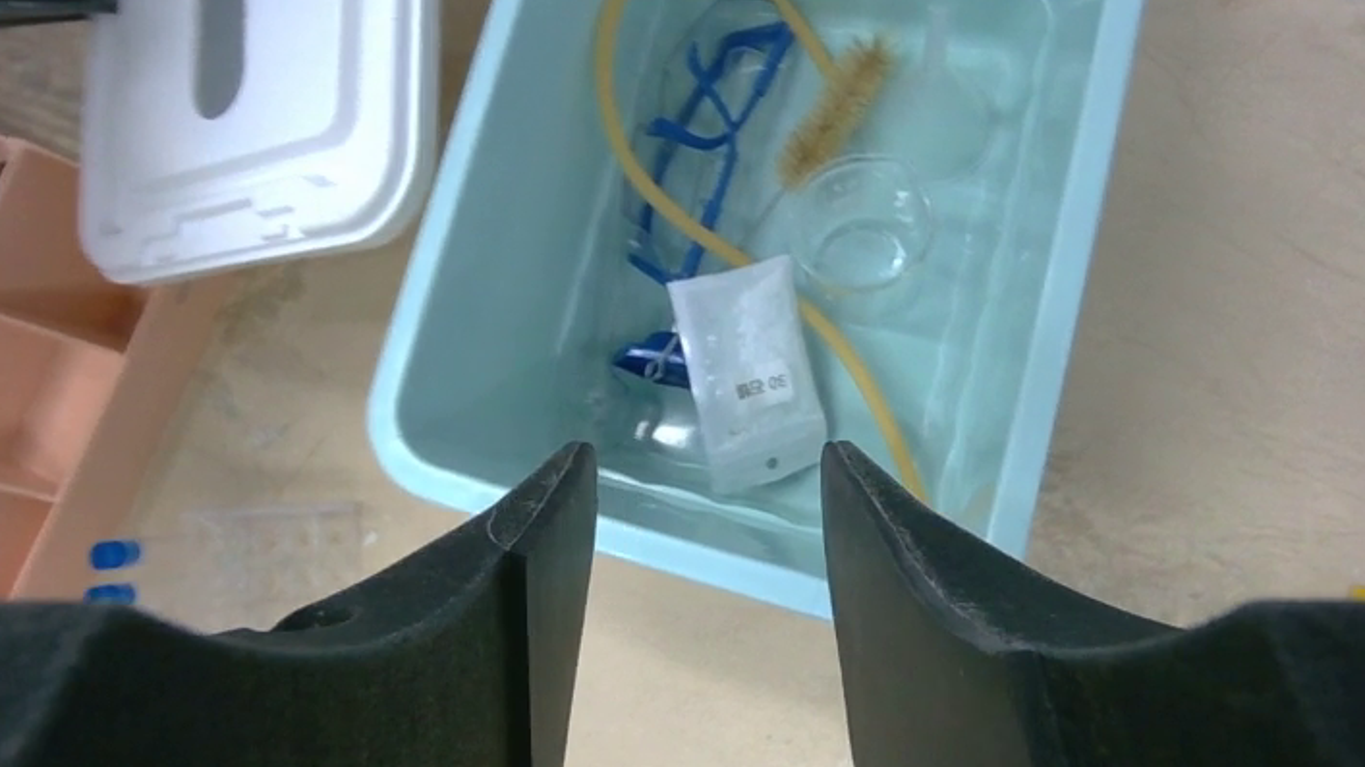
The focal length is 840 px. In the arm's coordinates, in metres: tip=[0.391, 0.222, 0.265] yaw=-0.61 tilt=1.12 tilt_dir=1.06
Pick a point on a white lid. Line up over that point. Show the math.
White lid: pixel (259, 111)
Going straight down, the gripper lands at: (821, 515)
Error right in the image ≈ -0.217 m
Error up in the image ≈ 0.163 m
Image right, in the arm's axes = (cos(yaw), sin(yaw)) = (cos(-0.61), sin(-0.61)) = (0.820, -0.573)
Image up, in the arm's axes = (-sin(yaw), cos(yaw)) = (0.573, 0.820)
Move = error right * image right + error up * image up = -0.217 * (0.820, -0.573) + 0.163 * (0.573, 0.820) = (-0.085, 0.258) m
New position = tip + move = (0.391, 0.222) + (-0.085, 0.258) = (0.306, 0.480) m
Length of the move = sqrt((-0.085)^2 + 0.258^2) = 0.272 m
Lined up already (within 0.02 m)? 0.272 >= 0.02, so no
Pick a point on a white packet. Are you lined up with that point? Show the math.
White packet: pixel (753, 395)
Going straight down, the gripper lands at: (821, 515)
Error right in the image ≈ -0.024 m
Error up in the image ≈ 0.049 m
Image right, in the arm's axes = (cos(yaw), sin(yaw)) = (cos(-0.61), sin(-0.61)) = (0.820, -0.573)
Image up, in the arm's axes = (-sin(yaw), cos(yaw)) = (0.573, 0.820)
Move = error right * image right + error up * image up = -0.024 * (0.820, -0.573) + 0.049 * (0.573, 0.820) = (0.008, 0.054) m
New position = tip + move = (0.391, 0.222) + (0.008, 0.054) = (0.399, 0.276) m
Length of the move = sqrt(0.008^2 + 0.054^2) = 0.055 m
Lined up (within 0.02 m)? 0.055 >= 0.02, so no
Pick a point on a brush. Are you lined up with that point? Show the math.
Brush: pixel (823, 134)
Going straight down, the gripper lands at: (821, 515)
Error right in the image ≈ 0.008 m
Error up in the image ≈ 0.182 m
Image right, in the arm's axes = (cos(yaw), sin(yaw)) = (cos(-0.61), sin(-0.61)) = (0.820, -0.573)
Image up, in the arm's axes = (-sin(yaw), cos(yaw)) = (0.573, 0.820)
Move = error right * image right + error up * image up = 0.008 * (0.820, -0.573) + 0.182 * (0.573, 0.820) = (0.111, 0.145) m
New position = tip + move = (0.391, 0.222) + (0.111, 0.145) = (0.502, 0.367) m
Length of the move = sqrt(0.111^2 + 0.145^2) = 0.183 m
Lined up (within 0.02 m)? 0.183 >= 0.02, so no
